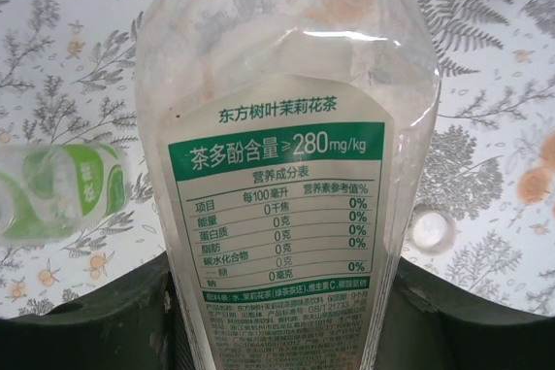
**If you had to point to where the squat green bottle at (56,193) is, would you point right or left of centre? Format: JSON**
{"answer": "left"}

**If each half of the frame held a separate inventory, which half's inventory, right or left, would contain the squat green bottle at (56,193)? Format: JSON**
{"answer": "left"}

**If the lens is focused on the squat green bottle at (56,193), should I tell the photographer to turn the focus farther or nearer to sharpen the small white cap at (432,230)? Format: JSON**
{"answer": "farther"}

